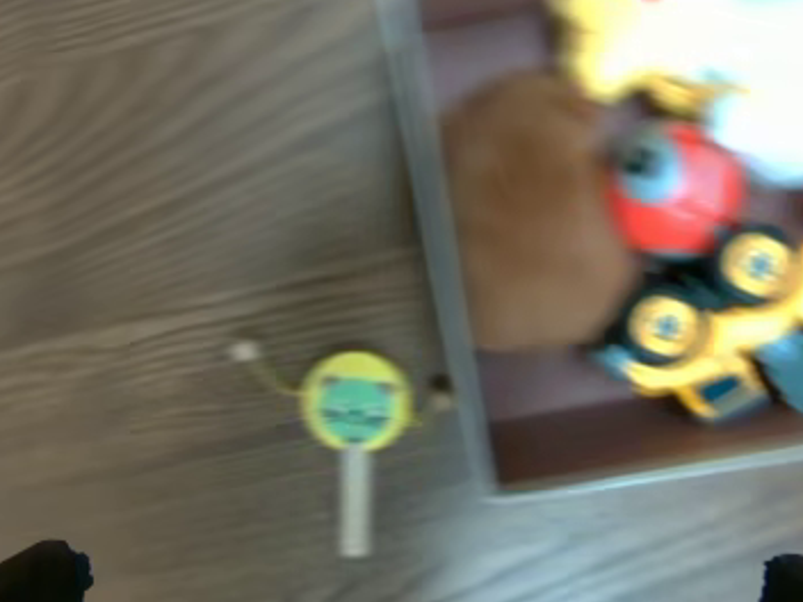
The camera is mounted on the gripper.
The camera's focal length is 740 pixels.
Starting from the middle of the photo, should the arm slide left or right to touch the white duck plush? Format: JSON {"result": "right"}
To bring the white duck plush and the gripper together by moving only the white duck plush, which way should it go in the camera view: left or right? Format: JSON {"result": "left"}
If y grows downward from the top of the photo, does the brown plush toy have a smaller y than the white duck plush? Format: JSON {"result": "no"}
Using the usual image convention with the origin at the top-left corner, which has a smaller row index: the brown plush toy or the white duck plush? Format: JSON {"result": "the white duck plush"}
